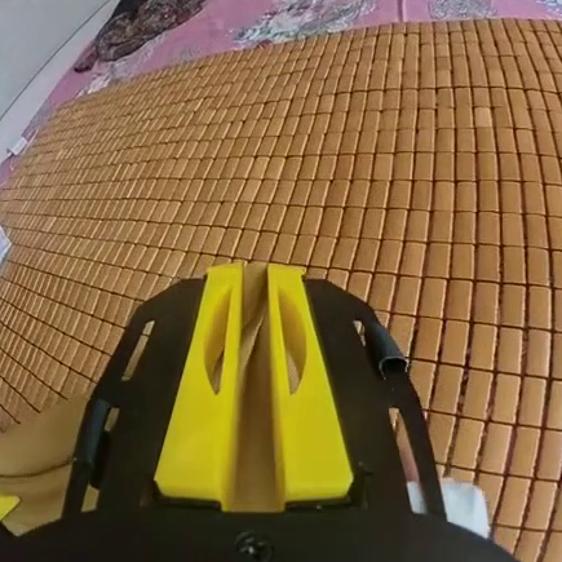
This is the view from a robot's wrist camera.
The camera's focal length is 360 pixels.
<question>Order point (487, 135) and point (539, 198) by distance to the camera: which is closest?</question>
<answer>point (539, 198)</answer>
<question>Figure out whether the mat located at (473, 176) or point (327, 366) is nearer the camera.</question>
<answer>point (327, 366)</answer>
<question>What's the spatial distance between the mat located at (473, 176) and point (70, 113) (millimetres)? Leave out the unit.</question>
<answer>951</answer>
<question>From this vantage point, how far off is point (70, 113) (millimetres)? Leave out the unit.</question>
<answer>796</answer>
